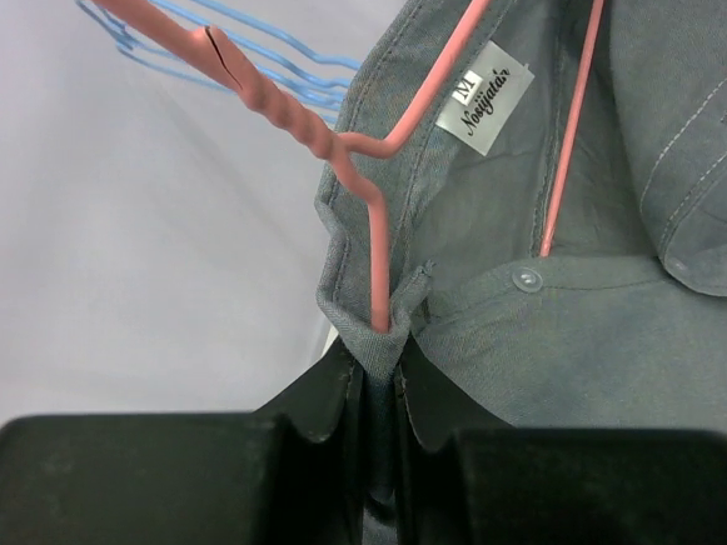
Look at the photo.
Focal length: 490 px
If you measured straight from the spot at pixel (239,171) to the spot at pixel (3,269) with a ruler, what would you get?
Approximately 264 millimeters.
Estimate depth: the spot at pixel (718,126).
Estimated at 181 millimeters.
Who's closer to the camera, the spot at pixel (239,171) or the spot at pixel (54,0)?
The spot at pixel (54,0), I think.
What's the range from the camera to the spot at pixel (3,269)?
Close to 456 millimeters.
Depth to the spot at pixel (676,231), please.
200 millimeters or so.
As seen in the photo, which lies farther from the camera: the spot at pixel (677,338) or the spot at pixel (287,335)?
I'd go with the spot at pixel (287,335).
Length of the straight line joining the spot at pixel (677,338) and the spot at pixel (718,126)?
They're about 84 millimeters apart.
